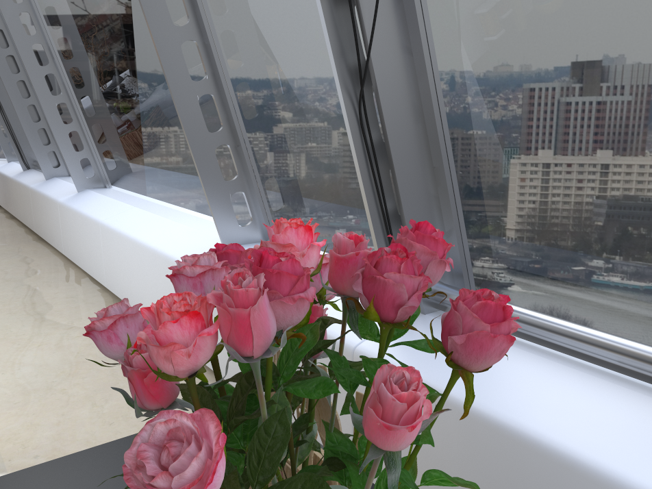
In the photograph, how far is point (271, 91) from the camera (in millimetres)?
3089

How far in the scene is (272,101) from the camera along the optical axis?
123 inches

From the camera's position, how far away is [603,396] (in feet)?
5.81

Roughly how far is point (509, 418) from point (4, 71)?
24.3 feet

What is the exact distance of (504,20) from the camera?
1.84m

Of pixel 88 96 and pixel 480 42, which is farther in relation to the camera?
pixel 88 96

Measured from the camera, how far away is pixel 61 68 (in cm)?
612

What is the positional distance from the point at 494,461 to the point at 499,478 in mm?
51

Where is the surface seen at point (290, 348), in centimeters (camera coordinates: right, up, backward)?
(-3, -9, -51)

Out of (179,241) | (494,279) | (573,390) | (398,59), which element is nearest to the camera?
(573,390)

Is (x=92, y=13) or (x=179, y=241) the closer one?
(x=179, y=241)

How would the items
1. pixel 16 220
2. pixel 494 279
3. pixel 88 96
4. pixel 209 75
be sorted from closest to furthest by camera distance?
pixel 494 279 < pixel 209 75 < pixel 88 96 < pixel 16 220

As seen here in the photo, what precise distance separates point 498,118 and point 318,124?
107cm

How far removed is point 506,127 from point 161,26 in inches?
81.2

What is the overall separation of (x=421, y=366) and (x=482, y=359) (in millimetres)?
1722

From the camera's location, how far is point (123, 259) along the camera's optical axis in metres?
4.72

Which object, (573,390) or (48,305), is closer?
(573,390)

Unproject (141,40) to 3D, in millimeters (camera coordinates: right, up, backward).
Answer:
(-1260, 1390, -4172)

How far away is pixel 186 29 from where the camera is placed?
331cm

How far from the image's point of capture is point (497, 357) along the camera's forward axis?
1.54ft

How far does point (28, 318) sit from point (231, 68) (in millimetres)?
2685

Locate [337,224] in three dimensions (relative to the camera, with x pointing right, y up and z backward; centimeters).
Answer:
(6, 10, -311)

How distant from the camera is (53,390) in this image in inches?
136
